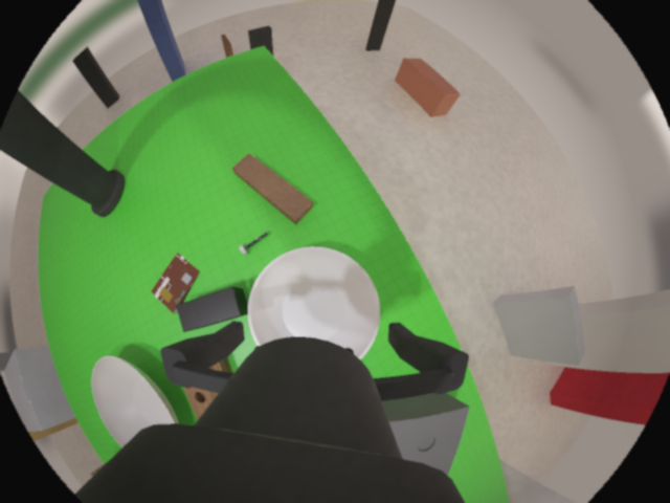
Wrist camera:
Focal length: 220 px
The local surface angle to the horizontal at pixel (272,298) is 49°.
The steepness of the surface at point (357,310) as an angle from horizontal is 50°.
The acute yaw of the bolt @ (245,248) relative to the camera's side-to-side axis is 37°.
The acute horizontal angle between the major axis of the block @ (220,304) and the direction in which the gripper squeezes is 19°.
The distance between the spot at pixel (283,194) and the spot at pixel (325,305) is 14 centimetres.
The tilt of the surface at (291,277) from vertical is 43°.
